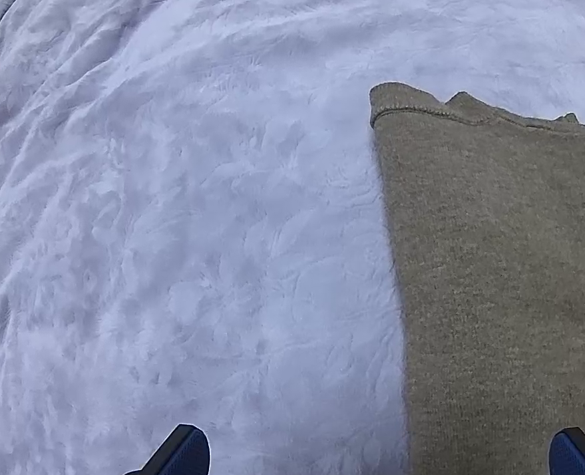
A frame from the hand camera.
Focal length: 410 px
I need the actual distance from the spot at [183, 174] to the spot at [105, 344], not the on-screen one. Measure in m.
0.147 metres

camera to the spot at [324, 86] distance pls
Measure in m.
0.325 metres

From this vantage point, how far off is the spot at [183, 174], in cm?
32.5 centimetres

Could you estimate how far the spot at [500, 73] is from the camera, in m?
0.290 metres

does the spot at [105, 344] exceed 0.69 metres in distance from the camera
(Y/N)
N

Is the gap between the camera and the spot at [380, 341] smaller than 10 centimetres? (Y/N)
N

